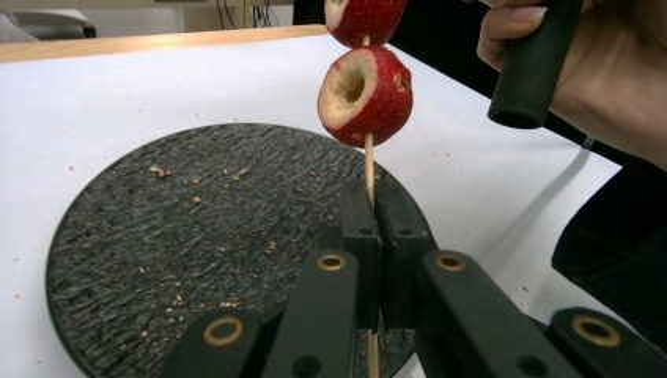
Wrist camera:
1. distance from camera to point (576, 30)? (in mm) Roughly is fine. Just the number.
150
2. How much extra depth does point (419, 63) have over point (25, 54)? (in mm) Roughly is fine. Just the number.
176
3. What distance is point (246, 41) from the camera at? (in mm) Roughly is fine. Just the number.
469
